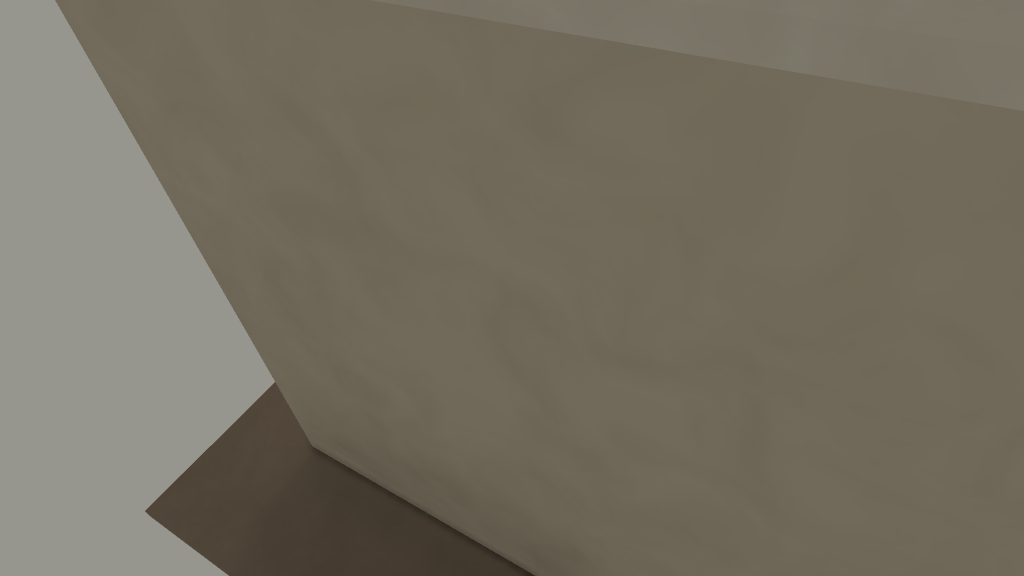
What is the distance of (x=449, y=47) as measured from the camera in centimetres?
134.0

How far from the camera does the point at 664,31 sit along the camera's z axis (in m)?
1.076

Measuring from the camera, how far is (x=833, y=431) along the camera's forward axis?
1457mm

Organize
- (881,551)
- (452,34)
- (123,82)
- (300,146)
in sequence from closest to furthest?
(452,34) → (881,551) → (300,146) → (123,82)

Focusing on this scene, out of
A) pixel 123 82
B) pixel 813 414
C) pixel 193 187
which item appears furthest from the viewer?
pixel 193 187

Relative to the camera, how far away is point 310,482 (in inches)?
142.74

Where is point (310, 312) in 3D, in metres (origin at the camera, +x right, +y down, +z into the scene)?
(-0.742, 0.090, 2.575)

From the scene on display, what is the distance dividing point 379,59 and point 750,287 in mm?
885

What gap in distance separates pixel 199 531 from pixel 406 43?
3.027 m

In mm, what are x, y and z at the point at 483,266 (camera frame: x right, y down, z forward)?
(-72, -54, 1763)

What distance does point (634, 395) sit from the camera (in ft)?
5.814

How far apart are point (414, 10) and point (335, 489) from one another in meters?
2.831

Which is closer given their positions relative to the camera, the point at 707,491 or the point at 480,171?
the point at 480,171

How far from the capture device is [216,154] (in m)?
2.160

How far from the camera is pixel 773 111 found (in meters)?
1.064

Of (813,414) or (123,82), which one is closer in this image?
(813,414)

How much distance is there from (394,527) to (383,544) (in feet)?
0.308

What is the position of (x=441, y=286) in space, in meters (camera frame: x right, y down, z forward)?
(-0.196, -0.004, 1.940)

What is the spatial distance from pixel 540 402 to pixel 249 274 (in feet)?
4.242

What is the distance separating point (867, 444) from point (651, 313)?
506mm

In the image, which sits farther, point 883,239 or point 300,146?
point 300,146

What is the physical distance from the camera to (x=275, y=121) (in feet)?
6.073

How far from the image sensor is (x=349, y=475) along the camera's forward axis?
362.9 centimetres
